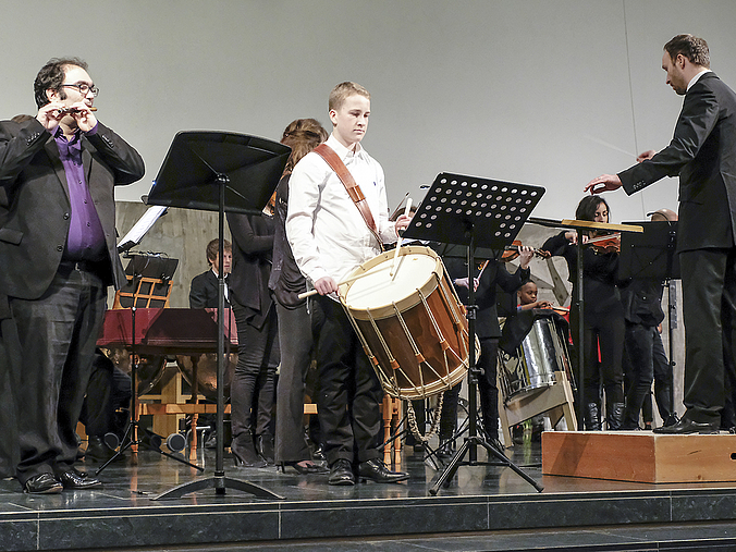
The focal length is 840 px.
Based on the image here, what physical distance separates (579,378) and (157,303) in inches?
136

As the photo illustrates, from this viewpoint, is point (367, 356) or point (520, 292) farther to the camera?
point (520, 292)

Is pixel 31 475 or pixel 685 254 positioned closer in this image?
pixel 31 475

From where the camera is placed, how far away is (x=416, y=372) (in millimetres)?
3414

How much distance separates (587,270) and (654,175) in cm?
216

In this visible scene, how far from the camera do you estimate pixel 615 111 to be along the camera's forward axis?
8972 millimetres

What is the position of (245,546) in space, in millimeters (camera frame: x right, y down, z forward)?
(-397, 875, 2704)

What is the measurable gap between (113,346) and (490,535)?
3142 millimetres

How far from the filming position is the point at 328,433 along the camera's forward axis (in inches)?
138

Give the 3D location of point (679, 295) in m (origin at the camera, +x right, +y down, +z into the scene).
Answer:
(3.13, 0.20, 8.46)

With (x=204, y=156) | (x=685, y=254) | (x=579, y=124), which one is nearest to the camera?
(x=204, y=156)

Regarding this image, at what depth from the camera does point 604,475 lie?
3756 mm

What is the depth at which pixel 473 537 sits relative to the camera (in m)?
2.95

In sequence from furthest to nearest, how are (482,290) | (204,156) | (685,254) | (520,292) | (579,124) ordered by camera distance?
(579,124) → (520,292) → (482,290) → (685,254) → (204,156)

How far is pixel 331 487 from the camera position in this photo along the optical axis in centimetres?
335

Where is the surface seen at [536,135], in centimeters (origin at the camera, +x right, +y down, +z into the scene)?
(175, -146, 872)

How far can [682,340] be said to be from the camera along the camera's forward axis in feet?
28.2

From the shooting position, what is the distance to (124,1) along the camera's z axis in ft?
23.9

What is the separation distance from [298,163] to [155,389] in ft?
12.5

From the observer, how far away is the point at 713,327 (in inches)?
149

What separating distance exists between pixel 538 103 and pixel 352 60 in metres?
2.05

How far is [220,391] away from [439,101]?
6015 mm
